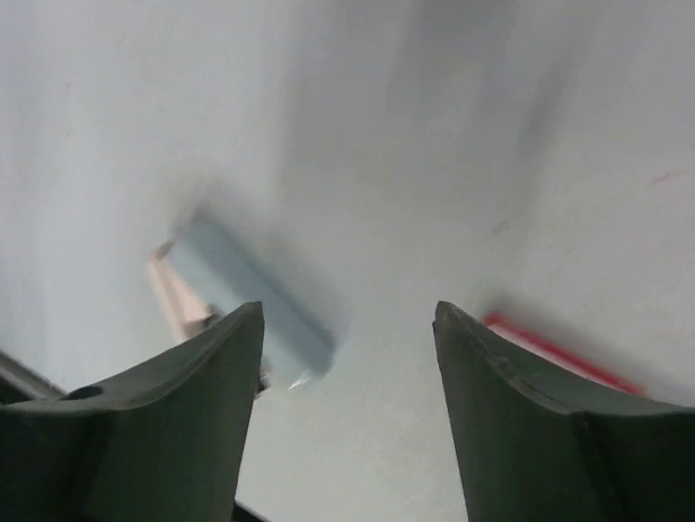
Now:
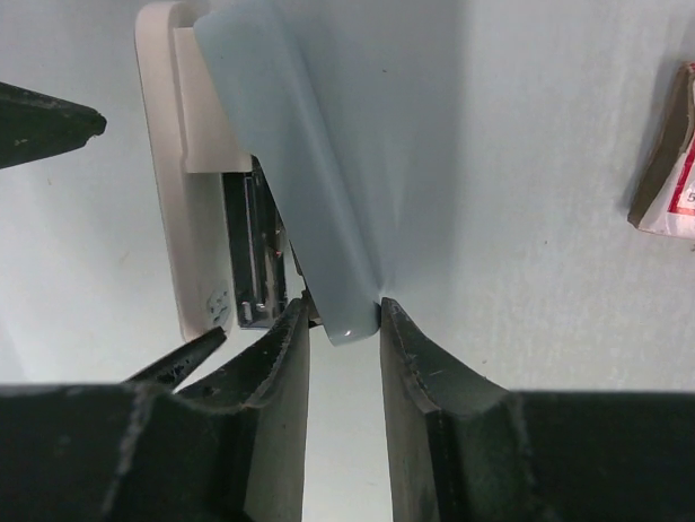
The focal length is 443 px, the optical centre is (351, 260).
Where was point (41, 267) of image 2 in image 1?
[89, 253]
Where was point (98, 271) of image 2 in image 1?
[131, 273]
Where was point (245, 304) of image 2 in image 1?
moved
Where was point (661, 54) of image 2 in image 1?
[489, 298]
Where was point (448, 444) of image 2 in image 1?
on the gripper
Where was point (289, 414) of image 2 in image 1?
on the gripper
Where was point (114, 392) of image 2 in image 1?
on the gripper
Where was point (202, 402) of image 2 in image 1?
on the gripper
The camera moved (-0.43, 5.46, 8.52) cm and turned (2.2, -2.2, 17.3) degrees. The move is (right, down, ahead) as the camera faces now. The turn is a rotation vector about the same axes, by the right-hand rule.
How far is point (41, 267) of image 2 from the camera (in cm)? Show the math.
In image 1: (89, 253)
Lens distortion: small
Corrected for the turn = (89, 253) rotated by (-2.2, 2.2, -17.3) degrees = (122, 344)
Parallax in x = 122 − 41 = 81 px
Pixels from centre = 122 − 351 = -229 px
Depth = (focal length × move right − pixels from centre × move ahead) ÷ parallax = (443 × (-0.43) − (-229) × 8.52) ÷ 81 = (-190.49 − (-1951.08)) ÷ 81 = 1760.59 ÷ 81 = 21.7 cm
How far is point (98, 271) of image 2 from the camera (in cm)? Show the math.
In image 1: (131, 273)
Lens distortion: small
Corrected for the turn = (131, 273) rotated by (-2.2, 2.2, -17.3) degrees = (167, 351)
Parallax in y = 351 − 271 = 80 px
Pixels from centre = 351 − 260 = 91 px
Depth = (focal length × move down − pixels from centre × move ahead) ÷ parallax = (443 × 5.46 − 91 × 8.52) ÷ 80 = (2418.78 − 775.32) ÷ 80 = 1643.46 ÷ 80 = 20.5 cm
